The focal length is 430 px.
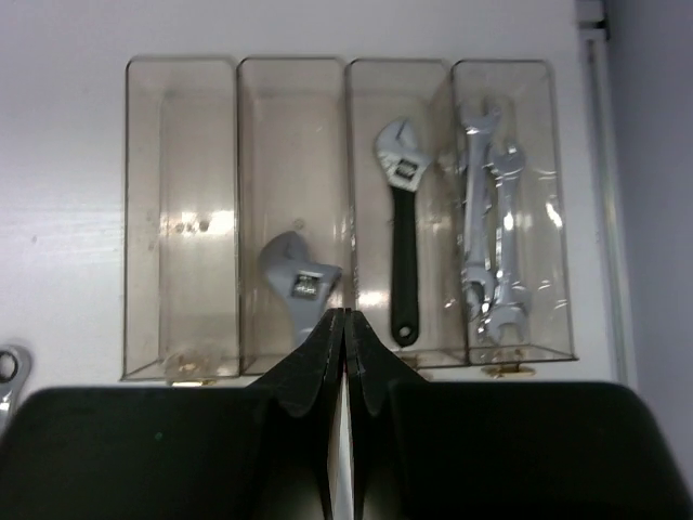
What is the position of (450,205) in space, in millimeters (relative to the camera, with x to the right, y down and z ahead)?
(94, -46, 369)

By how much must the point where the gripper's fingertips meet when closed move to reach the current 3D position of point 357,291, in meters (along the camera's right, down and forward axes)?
(0.013, 0.007, 0.209)

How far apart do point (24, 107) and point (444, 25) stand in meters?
0.37

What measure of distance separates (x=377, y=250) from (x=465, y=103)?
0.503ft

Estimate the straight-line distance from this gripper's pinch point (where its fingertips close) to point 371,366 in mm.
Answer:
58

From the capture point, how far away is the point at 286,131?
1.206ft

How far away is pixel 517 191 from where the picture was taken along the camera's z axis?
1.222 ft

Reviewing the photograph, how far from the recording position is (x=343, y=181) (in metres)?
0.37

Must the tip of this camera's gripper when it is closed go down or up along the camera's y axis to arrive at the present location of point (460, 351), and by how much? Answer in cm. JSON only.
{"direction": "down", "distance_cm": 5.8}

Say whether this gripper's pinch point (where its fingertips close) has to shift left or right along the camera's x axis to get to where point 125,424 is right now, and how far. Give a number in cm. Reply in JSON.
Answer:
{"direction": "left", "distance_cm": 1.7}

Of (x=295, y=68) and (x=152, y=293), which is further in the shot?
(x=295, y=68)

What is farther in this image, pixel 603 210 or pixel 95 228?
pixel 603 210

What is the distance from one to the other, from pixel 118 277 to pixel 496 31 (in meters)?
0.40

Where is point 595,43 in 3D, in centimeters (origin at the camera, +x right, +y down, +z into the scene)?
(24.2, -20.6, 40.4)

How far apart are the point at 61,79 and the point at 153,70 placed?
0.08 m

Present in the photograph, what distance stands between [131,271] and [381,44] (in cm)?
29.4

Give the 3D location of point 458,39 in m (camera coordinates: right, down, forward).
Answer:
(0.106, -0.201, 0.389)

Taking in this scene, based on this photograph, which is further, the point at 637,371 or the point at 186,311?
the point at 637,371

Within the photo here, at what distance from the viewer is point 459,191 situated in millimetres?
370

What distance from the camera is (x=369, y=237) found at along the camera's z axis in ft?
1.20

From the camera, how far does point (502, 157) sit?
1.227 feet

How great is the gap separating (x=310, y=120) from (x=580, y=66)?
0.27m

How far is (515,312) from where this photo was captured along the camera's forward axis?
35.8 centimetres

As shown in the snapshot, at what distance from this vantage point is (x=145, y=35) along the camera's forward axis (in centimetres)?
36.8

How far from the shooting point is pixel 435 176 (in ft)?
1.22
